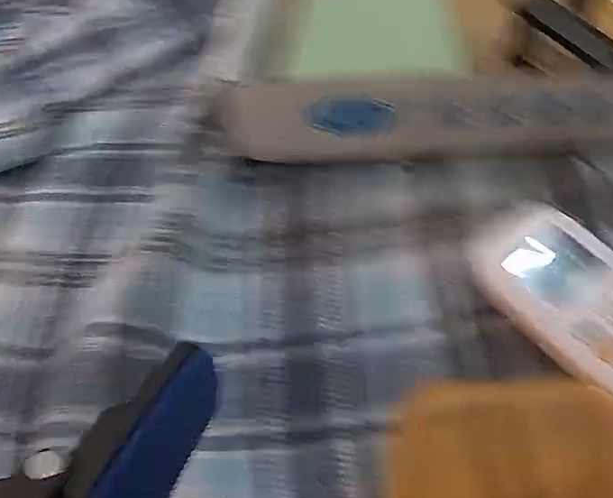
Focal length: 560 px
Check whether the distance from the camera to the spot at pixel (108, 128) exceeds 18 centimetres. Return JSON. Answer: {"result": true}
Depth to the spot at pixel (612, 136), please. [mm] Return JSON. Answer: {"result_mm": 195}
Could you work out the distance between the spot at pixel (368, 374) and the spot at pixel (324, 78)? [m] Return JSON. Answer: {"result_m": 0.099}
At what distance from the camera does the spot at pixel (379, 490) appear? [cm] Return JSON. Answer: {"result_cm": 14.1}
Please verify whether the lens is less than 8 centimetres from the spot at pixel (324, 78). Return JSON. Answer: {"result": false}
